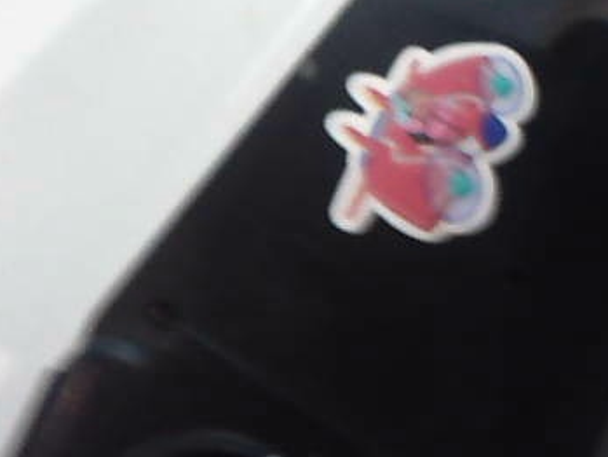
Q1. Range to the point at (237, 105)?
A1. 6.7 inches.

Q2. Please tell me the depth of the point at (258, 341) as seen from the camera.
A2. 5.0 inches.

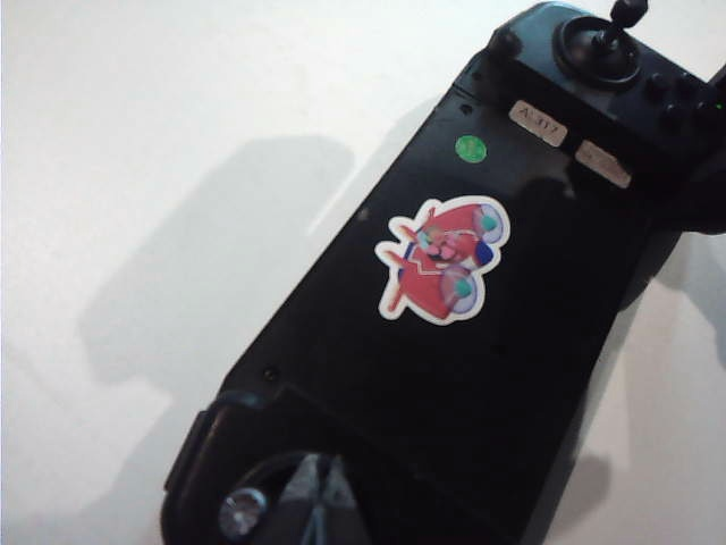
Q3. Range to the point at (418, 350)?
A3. 5.3 inches.

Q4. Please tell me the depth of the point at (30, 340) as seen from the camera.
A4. 5.5 inches.

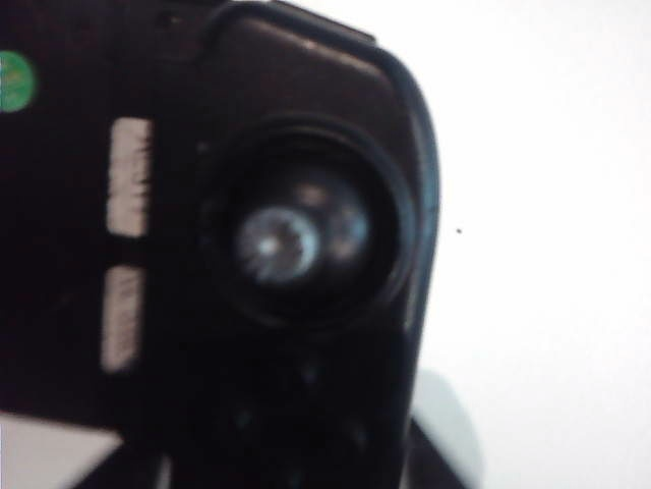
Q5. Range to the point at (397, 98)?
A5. 2.9 inches.

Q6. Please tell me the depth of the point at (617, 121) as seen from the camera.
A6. 3.9 inches.

